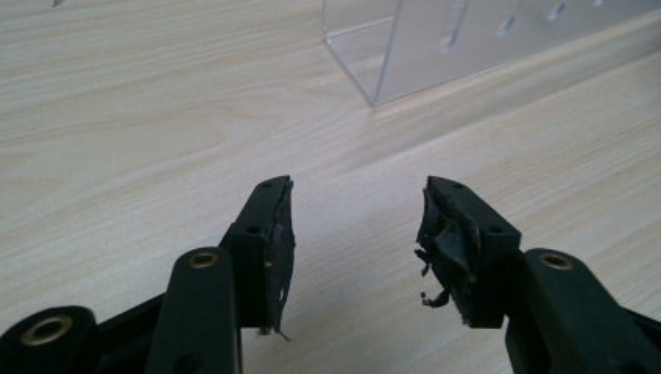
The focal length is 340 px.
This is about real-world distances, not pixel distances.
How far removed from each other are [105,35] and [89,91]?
5.2 centimetres

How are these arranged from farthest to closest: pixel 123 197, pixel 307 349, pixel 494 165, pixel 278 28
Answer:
pixel 278 28 → pixel 494 165 → pixel 123 197 → pixel 307 349

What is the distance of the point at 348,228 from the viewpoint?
168 mm

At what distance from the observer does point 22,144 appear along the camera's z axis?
176 millimetres

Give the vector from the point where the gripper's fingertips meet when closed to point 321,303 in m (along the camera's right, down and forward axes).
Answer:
(-0.014, 0.045, 0.037)

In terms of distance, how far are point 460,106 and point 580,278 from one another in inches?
6.60

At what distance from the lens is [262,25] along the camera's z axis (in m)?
0.235

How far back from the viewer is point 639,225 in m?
0.180

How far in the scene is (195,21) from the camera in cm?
23.4

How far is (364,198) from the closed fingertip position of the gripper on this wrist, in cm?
6.4

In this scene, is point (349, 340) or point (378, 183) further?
point (378, 183)

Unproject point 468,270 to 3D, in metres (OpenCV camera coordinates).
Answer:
(0.033, 0.020, 0.080)

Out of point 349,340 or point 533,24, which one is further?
point 533,24

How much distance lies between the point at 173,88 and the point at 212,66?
2.8 cm

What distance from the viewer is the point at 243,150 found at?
185mm

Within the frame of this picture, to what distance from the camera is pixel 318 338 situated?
0.143 metres

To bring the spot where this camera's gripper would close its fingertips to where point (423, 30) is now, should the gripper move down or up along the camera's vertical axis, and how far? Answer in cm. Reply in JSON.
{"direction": "up", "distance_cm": 8.4}

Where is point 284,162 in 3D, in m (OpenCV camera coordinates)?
(-0.024, -0.013, 0.183)

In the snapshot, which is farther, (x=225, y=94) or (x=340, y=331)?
(x=225, y=94)

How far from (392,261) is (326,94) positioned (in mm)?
110

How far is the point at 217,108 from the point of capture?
0.649ft

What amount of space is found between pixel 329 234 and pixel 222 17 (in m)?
0.176

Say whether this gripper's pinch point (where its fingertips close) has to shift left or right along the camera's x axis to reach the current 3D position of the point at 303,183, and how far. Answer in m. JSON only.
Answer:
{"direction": "left", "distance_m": 0.024}

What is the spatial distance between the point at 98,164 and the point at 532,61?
0.284m

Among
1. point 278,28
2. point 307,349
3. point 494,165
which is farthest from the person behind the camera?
point 278,28

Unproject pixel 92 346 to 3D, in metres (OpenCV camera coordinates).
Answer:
(-0.041, 0.028, 0.057)

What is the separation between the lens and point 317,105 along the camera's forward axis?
20.5 cm
